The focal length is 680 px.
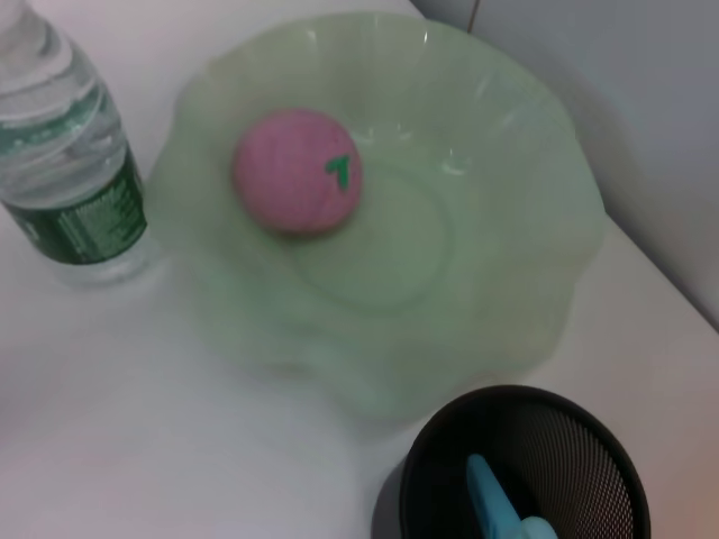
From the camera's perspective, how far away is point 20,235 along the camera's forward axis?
1.164 feet

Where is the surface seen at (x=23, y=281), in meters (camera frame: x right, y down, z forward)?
(-0.173, 0.005, 0.345)

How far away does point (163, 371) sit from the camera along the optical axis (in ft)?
1.089

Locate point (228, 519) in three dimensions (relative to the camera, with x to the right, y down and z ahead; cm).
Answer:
(-6.2, 11.1, 30.6)

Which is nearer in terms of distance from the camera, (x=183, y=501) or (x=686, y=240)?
(x=183, y=501)

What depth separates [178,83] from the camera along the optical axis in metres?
0.406

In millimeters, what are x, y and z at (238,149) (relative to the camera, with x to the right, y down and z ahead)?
(-63, -60, 337)

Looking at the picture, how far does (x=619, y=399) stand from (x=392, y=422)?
0.118 metres

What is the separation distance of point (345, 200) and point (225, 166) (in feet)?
0.210

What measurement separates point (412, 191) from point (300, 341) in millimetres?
110

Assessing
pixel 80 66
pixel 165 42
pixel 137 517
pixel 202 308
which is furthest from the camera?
pixel 165 42

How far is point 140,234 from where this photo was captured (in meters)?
0.329

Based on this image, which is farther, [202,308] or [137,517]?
[202,308]

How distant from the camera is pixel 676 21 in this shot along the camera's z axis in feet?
1.020

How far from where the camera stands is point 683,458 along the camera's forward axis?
1.112 ft

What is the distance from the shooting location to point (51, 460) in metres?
0.310

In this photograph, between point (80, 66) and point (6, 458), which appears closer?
point (80, 66)

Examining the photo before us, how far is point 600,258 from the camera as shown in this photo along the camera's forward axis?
38.4 centimetres

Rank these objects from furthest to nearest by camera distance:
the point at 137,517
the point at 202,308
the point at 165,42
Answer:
the point at 165,42 > the point at 202,308 > the point at 137,517

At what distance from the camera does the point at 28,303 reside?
34.0cm

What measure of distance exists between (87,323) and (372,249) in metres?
0.149

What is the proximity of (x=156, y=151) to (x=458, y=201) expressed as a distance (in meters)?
0.172

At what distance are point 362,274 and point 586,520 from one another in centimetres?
16.3
